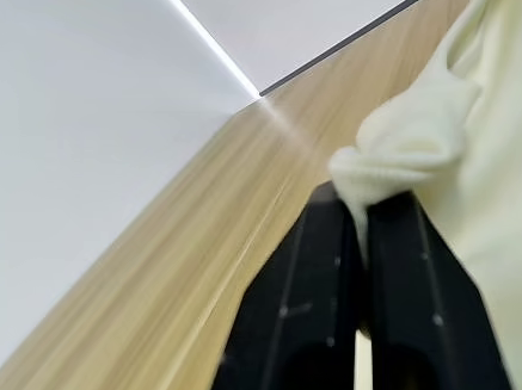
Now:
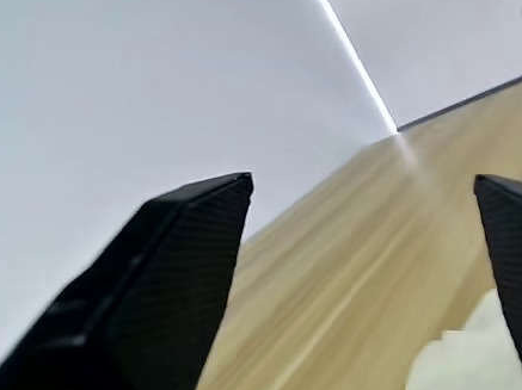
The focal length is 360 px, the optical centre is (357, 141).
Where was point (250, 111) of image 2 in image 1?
[64, 105]
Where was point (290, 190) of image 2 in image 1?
[146, 185]
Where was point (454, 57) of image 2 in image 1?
[302, 9]
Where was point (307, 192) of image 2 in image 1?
[169, 183]
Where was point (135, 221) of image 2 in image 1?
on the gripper
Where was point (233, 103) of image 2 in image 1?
[36, 99]
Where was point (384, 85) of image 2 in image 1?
[235, 47]
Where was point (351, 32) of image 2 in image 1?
out of view
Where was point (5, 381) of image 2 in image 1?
on the gripper
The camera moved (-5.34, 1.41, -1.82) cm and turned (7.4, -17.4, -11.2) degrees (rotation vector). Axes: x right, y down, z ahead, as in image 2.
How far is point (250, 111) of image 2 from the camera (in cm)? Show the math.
Match in image 1: (64, 105)
Lens distortion: small
Without the rotation = (64, 105) rotated by (-7.4, 17.4, 11.2) degrees = (221, 117)
Shift in x = 221 − 250 = -29 px
Pixels from centre = 221 − 357 = -136 px
Depth = (focal length × move right − pixels from centre × move ahead) / shift = (360 × (-5.34) − (-136) × (-1.82)) / (-29) = (-1922.4 − 247.52) / (-29) = -2169.92 / (-29) = 74.8 cm
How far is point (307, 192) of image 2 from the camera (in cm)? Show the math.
Match in image 1: (169, 183)
Lens distortion: small
Without the rotation = (169, 183) rotated by (-7.4, 17.4, 11.2) degrees = (282, 200)
Shift in x = 282 − 307 = -25 px
Pixels from centre = 282 − 357 = -75 px
Depth = (focal length × move right − pixels from centre × move ahead) / shift = (360 × (-5.34) − (-75) × (-1.82)) / (-25) = (-1922.4 − 136.5) / (-25) = -2058.9 / (-25) = 82.4 cm
